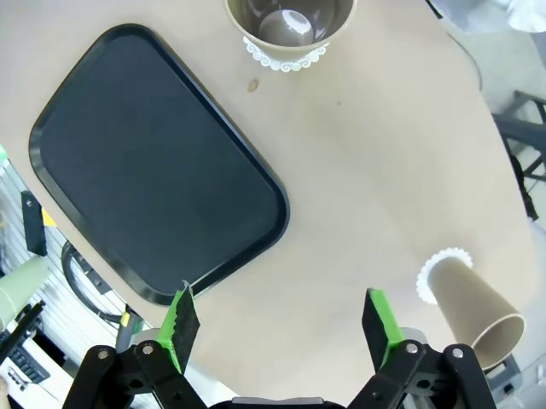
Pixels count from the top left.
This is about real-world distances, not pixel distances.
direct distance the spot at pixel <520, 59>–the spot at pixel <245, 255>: 1596 millimeters
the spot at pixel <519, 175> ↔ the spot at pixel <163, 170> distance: 1515 millimeters
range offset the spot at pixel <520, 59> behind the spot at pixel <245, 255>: 638 millimeters
